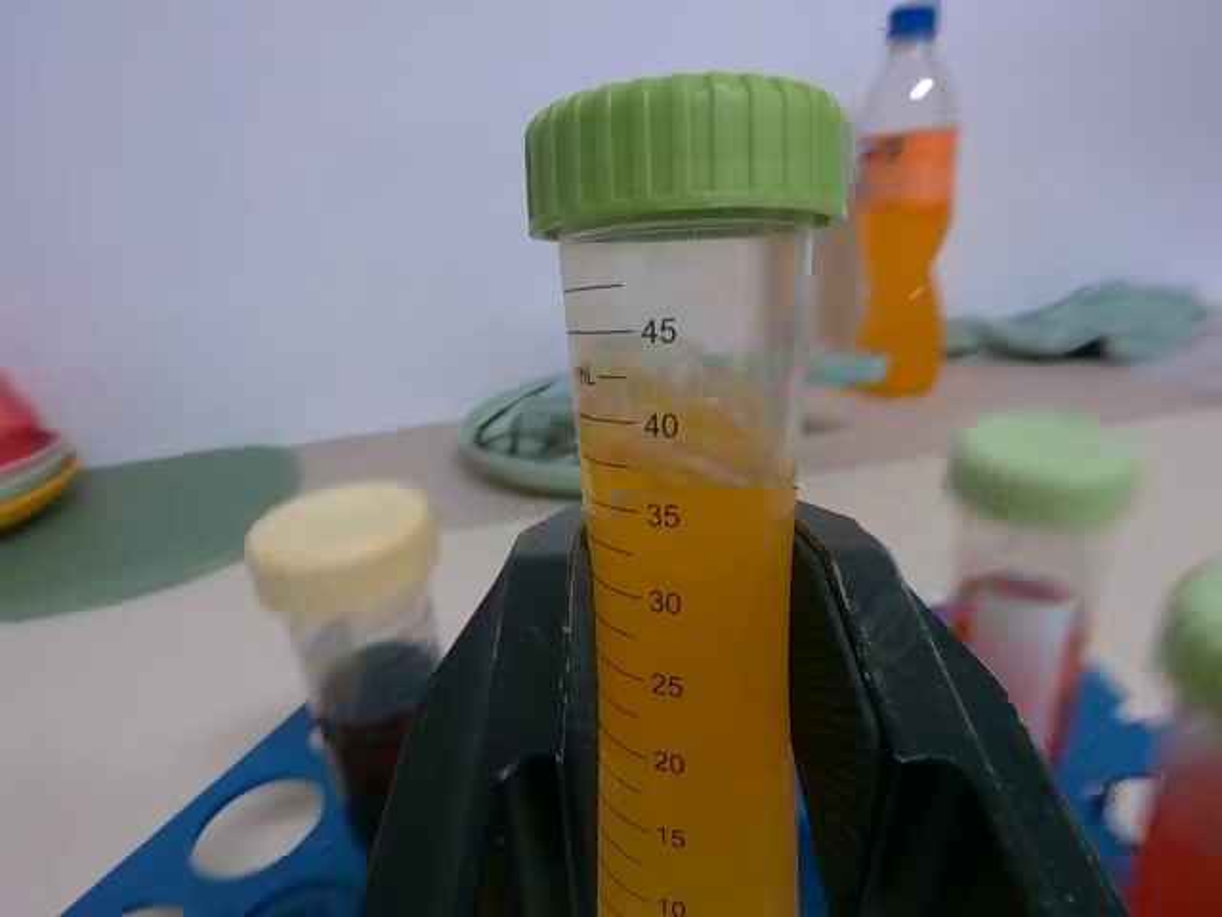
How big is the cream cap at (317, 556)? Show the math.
True span: about 3.4 cm
Opposite edges: (253, 574), (434, 526)
Apparent span = sqrt((434 - 253)^2 + (574 - 526)^2) = 187 px
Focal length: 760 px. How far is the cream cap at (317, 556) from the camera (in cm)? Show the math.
Depth = focal length * true span / apparent span = 760 * 3.4 / 187 = 13.8 cm
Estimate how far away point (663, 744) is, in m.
0.086
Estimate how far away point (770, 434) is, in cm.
7.9
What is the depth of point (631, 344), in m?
0.078
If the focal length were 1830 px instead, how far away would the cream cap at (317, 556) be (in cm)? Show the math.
Depth = focal length * true span / apparent span = 1830 * 3.4 / 187 = 33.3 cm
